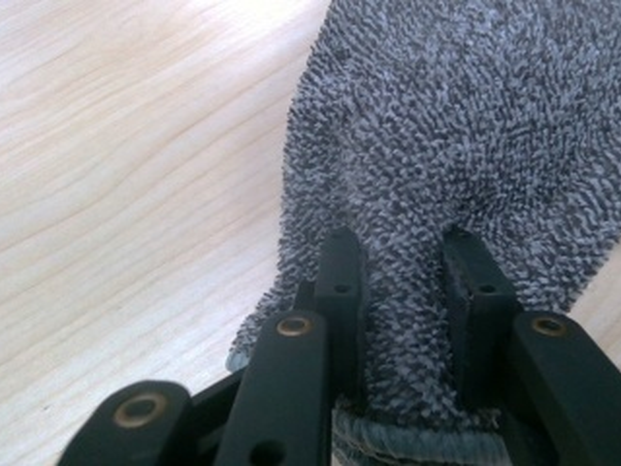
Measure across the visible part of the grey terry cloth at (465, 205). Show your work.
True span: about 8.4 cm
Opposite edges: (290, 119), (595, 269)
Span in pixels = sqrt((595 - 290)^2 + (269 - 119)^2) = 340 px
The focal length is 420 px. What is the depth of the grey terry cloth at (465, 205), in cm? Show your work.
Distance = focal length * true span / span in pixels = 420 * 8.4 / 340 = 10.4 cm
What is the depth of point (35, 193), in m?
0.15
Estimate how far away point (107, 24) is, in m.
0.18
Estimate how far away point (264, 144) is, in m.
0.16
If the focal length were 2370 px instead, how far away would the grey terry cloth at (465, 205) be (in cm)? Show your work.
Distance = focal length * true span / span in pixels = 2370 * 8.4 / 340 = 58.6 cm
